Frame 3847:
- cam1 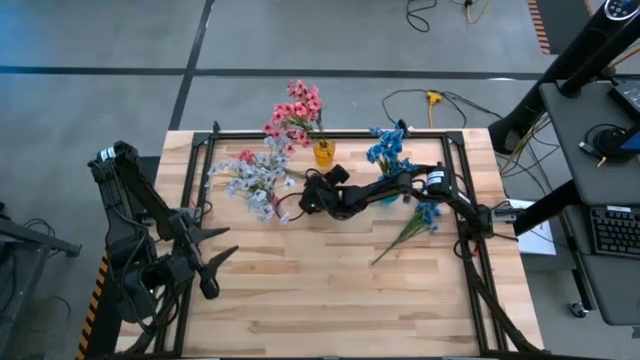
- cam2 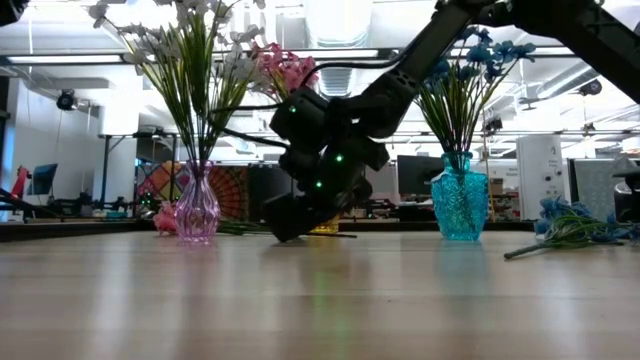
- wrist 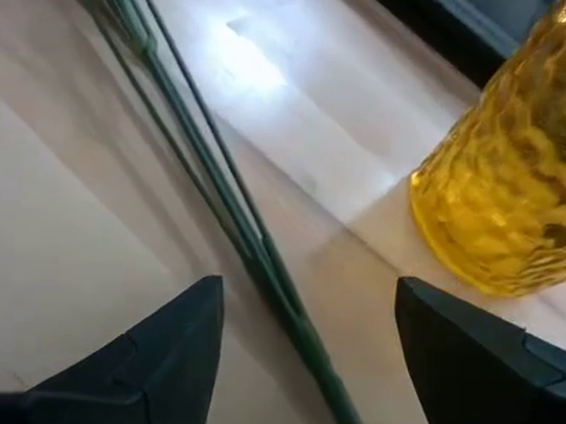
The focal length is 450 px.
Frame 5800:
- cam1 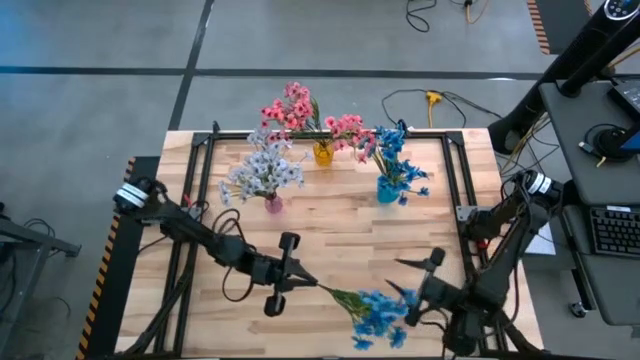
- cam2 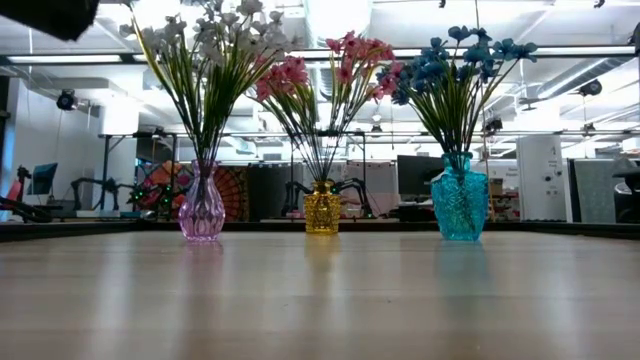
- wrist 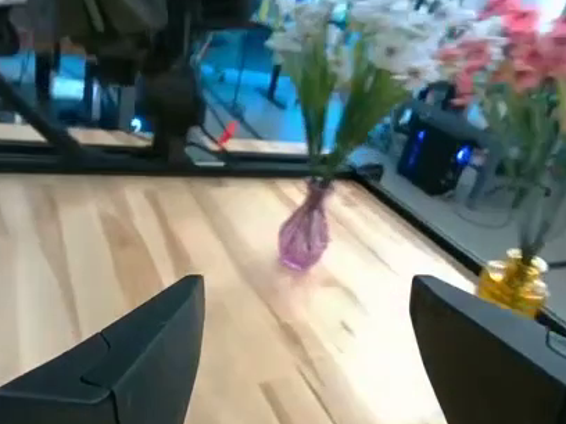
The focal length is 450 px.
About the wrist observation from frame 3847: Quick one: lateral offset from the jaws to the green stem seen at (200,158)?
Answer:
Left 3.3 centimetres.
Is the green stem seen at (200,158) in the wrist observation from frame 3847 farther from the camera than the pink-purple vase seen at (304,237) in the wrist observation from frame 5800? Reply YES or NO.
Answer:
NO.
